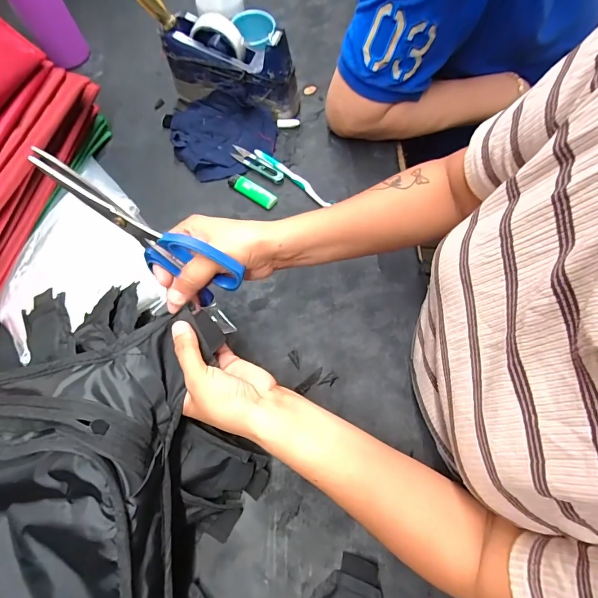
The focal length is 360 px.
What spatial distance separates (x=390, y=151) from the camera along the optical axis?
22.26 inches

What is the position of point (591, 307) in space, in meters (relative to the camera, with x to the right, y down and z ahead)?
(0.145, 0.004, 0.179)

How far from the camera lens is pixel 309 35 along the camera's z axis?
2.239ft

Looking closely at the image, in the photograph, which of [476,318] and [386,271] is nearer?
[476,318]

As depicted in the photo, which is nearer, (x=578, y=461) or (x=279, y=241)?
(x=578, y=461)

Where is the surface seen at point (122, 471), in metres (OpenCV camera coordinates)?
(-0.131, 0.128, 0.266)

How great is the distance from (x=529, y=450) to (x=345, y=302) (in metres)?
0.289

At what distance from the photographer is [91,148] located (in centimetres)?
56.3

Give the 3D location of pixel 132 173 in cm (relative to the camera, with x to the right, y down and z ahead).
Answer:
(-26.5, -20.1, 56.8)

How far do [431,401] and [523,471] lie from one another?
0.142 m

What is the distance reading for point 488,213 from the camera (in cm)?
26.4

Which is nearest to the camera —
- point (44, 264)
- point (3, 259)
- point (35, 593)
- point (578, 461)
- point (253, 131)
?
point (578, 461)

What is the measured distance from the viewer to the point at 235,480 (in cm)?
36.2

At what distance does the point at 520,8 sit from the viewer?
47.5 centimetres

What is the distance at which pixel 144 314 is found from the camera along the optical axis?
47.3cm

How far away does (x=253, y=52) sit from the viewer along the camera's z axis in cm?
55.7

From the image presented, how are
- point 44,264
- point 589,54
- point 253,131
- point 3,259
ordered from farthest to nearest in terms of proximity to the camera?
point 253,131 > point 44,264 > point 3,259 > point 589,54

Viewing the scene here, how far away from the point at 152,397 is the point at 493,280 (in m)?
0.275

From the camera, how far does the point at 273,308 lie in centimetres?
47.3

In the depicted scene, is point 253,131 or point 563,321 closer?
point 563,321

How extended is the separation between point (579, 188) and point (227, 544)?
429mm

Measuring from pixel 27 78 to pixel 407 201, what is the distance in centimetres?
51.9

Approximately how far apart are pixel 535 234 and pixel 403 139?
39.9cm
